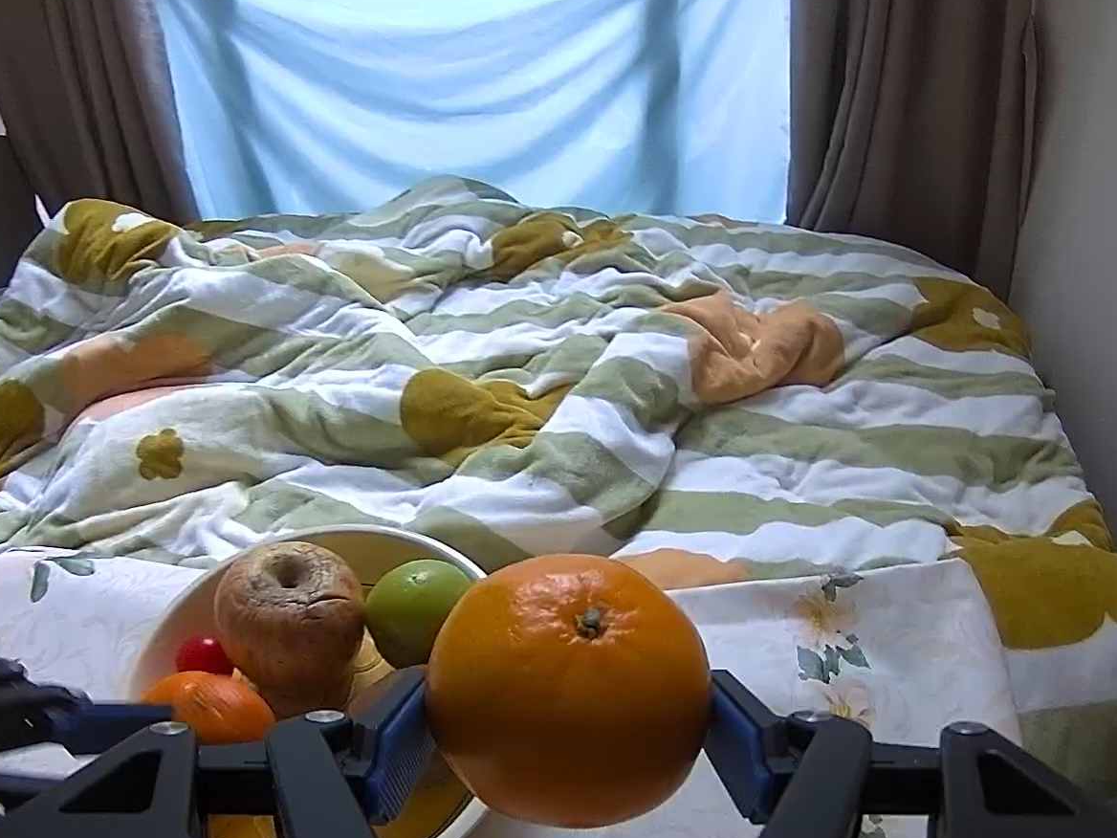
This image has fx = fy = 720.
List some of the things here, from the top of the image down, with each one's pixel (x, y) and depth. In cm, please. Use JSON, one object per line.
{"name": "green lime", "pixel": [407, 607], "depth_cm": 29.3}
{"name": "brown apple", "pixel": [289, 615], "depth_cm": 27.6}
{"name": "small red tomato", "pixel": [205, 653], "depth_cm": 29.5}

